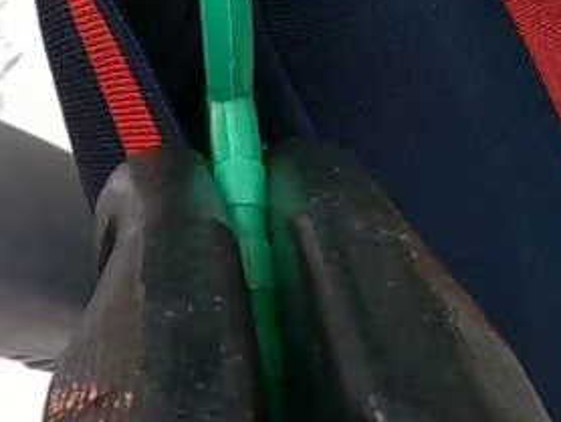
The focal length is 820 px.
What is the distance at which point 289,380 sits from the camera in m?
0.068

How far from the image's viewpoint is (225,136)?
8.9cm

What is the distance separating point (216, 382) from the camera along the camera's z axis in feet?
0.190

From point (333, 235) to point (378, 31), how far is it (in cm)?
5.2

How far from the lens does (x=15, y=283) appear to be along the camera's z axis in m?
0.270

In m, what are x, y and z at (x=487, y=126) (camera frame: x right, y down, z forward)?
(0.029, -0.012, 0.123)

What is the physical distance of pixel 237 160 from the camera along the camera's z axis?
0.087 metres

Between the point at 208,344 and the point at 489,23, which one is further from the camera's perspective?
the point at 489,23

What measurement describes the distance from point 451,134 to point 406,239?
0.056 m

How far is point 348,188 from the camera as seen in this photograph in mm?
77

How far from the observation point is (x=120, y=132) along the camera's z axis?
0.102m

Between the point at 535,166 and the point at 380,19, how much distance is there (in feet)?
0.110

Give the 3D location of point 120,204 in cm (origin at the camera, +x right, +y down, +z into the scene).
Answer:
(-1.6, -0.1, 7.9)

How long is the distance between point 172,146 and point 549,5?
0.187ft

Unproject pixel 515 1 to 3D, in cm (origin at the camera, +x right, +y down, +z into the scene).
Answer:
(3.1, -2.8, 11.4)

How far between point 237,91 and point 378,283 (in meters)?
0.035

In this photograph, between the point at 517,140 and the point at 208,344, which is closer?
the point at 208,344

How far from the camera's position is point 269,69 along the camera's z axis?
0.108 m

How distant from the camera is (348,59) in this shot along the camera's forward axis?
115 mm
